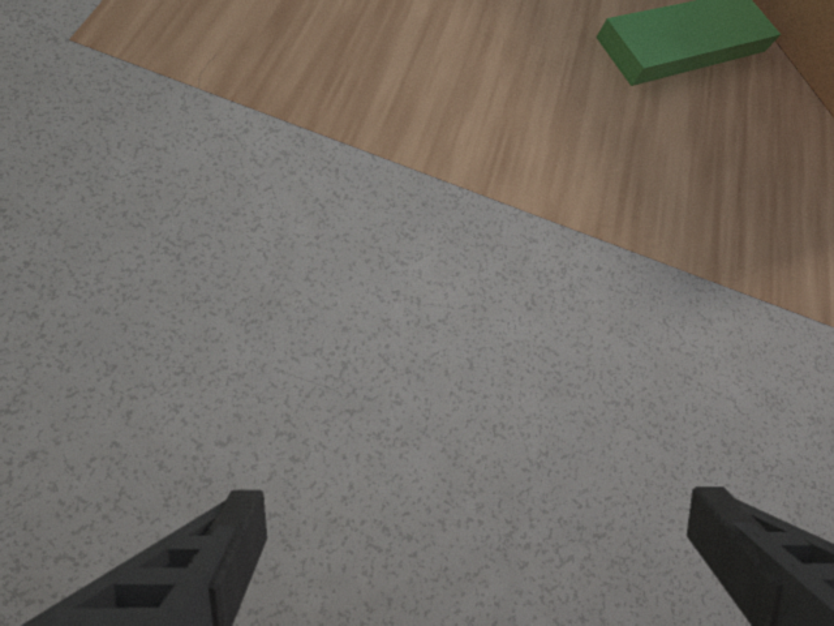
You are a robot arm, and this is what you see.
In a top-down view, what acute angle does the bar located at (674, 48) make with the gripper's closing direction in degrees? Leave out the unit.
26
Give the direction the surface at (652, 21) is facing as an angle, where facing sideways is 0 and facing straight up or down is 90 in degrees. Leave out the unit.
90
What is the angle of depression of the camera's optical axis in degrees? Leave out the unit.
64
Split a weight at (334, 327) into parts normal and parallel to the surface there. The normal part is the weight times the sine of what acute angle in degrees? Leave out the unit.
90
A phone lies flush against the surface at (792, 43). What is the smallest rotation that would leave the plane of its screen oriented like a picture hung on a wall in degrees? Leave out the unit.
0
